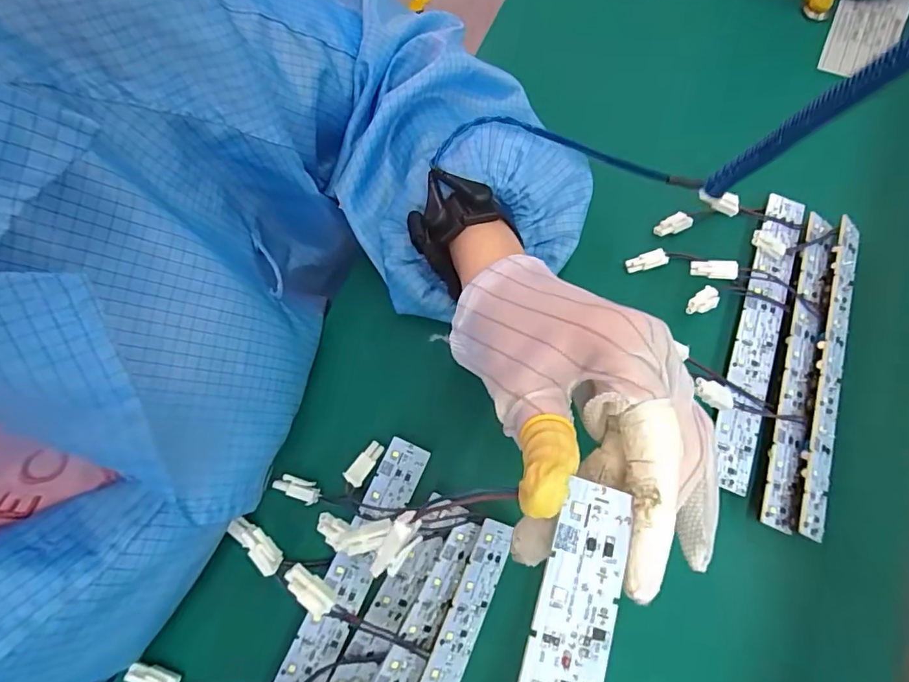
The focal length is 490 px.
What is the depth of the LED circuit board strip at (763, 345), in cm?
29.9
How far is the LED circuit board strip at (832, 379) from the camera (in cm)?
28.5
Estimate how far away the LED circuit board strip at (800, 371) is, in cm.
28.8
